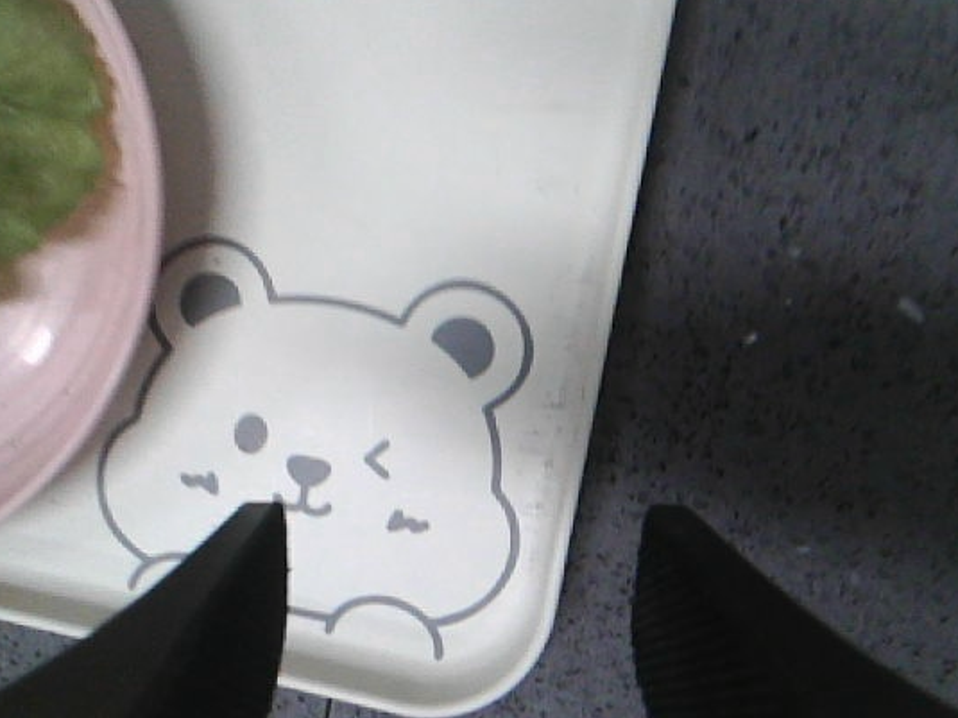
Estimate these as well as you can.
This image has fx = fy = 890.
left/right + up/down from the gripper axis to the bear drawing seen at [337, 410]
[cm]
The in-plane displacement from the gripper axis to the bear drawing seen at [337, 410] amounts to 3.3 cm to the left and 2.9 cm down.
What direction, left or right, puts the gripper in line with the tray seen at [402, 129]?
For alignment with the tray seen at [402, 129], the direction of travel is left.
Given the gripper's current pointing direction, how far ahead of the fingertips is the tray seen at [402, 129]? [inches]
Only counting the approach direction, the tray seen at [402, 129] is forward of the fingertip plane by 5.3 in.
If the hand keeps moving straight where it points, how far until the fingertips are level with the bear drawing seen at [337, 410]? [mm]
The axial distance from the jaws to the bear drawing seen at [337, 410] is 112 mm.
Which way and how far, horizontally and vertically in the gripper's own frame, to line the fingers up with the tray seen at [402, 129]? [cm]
The in-plane displacement from the gripper axis to the tray seen at [402, 129] amounts to 1.5 cm to the left and 4.1 cm up.
